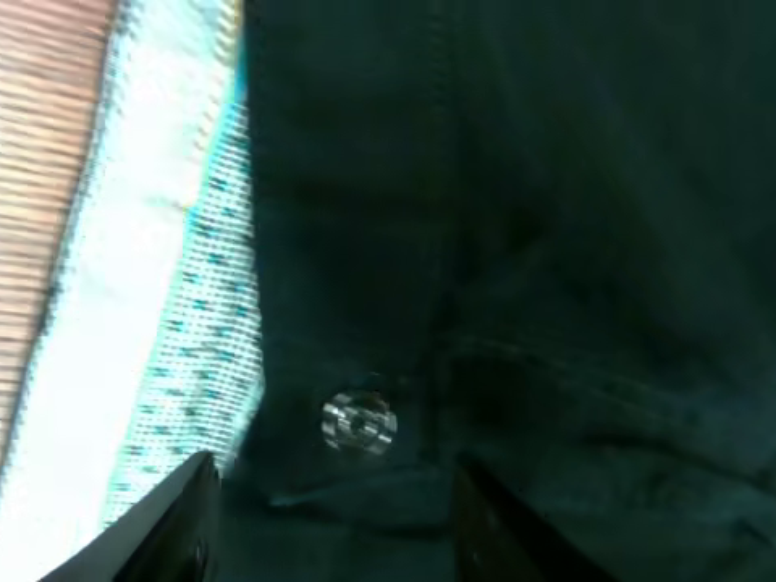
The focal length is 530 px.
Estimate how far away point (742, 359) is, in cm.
15.9
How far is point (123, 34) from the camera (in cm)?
9.5
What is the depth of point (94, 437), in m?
0.114
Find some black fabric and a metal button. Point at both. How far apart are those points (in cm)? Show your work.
Black fabric: pixel (555, 168), depth ≈ 12.5 cm
Metal button: pixel (361, 425), depth ≈ 12.5 cm
Offset across the image ≈ 7.7 cm
Depth offset = 12.5 - 12.5 = 0.0 cm
Distance = √(offset across the image² + depth offset²) = √(7.7² + 0.0²) = 7.7 cm
